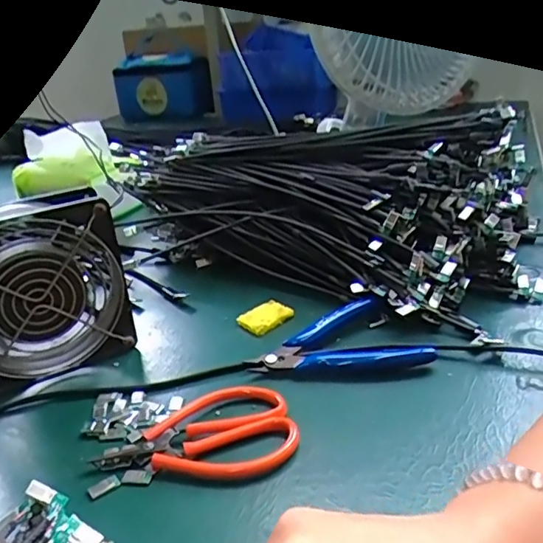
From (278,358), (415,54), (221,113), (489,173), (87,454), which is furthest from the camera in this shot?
(221,113)

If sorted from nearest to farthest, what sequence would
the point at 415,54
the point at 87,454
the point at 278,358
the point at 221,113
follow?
1. the point at 87,454
2. the point at 278,358
3. the point at 415,54
4. the point at 221,113

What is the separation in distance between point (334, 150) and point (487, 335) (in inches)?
7.94

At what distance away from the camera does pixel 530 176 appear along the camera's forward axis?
1.688 feet

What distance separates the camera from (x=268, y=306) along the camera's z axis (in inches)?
17.66

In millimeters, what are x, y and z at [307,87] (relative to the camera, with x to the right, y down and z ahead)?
(70, -359, 1078)

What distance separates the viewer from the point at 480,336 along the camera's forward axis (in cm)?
37.8

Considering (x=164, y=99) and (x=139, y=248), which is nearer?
(x=139, y=248)

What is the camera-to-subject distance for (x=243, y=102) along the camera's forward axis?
3.840 ft

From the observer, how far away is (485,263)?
17.82 inches

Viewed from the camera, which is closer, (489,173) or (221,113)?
(489,173)

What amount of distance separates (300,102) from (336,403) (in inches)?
35.38

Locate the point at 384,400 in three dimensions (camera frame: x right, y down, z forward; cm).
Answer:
(6.9, 7.9, 33.8)

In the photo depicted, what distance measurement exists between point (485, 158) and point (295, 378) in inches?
9.83

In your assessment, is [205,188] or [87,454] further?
[205,188]

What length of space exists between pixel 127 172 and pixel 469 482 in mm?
464

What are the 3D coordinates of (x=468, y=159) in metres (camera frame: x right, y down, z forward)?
(0.169, -0.096, 0.475)

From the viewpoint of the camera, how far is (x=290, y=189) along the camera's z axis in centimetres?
49.1

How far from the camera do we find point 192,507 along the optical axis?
285mm

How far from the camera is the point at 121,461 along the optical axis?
0.309 m

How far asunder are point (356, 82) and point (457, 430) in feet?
1.285

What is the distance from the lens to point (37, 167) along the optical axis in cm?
67.9

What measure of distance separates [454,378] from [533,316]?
0.098 metres
